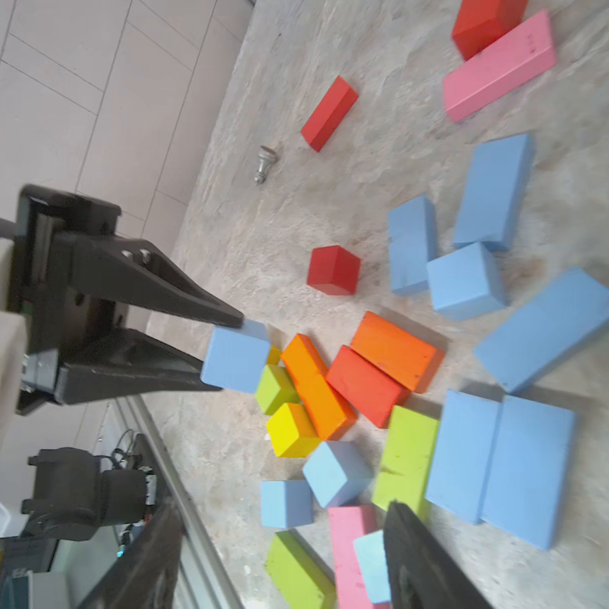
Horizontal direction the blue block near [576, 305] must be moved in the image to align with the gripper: left.
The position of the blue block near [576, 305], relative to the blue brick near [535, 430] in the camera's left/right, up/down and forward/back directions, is 1.7cm to the right, 5.6cm up and 0.3cm back.
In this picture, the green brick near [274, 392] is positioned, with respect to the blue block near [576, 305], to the left.
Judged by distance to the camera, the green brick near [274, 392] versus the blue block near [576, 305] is farther.
